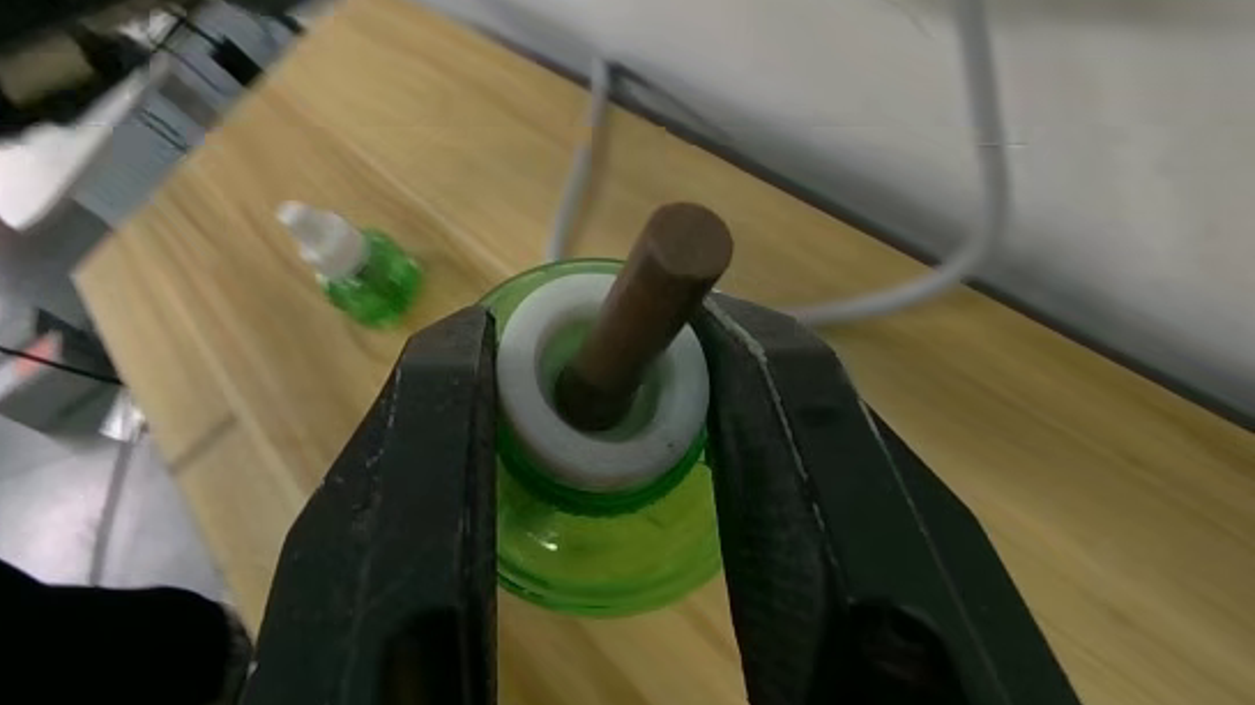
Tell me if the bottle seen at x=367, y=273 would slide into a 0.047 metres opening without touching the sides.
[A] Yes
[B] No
A
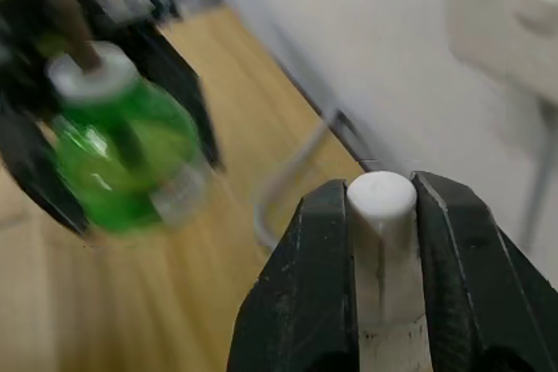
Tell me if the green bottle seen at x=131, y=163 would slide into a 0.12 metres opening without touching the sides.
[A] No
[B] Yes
B
